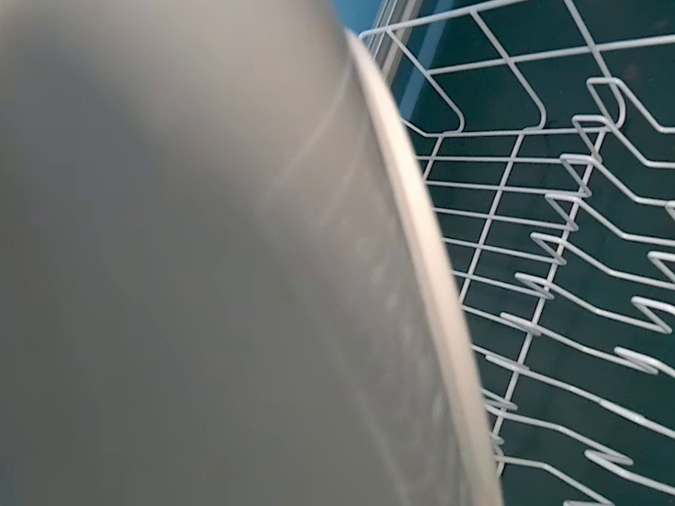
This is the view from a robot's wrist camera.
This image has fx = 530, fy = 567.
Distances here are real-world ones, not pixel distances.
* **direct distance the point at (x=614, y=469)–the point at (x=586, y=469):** 3 cm
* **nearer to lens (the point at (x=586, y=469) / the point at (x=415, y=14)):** The point at (x=586, y=469)
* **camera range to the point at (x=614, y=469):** 29 cm
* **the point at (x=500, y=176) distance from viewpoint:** 46 cm
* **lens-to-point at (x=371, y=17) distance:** 60 cm
